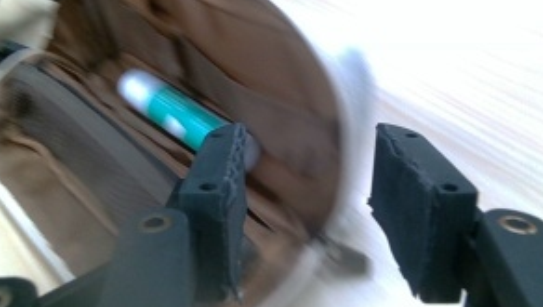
The tube at column 177, row 114 closer than 0.6 metres to the lens?
yes
Point column 149, row 4 closer than 0.1 metres to the lens?
no
Point column 41, row 41 closer than 0.2 metres to the lens?
no
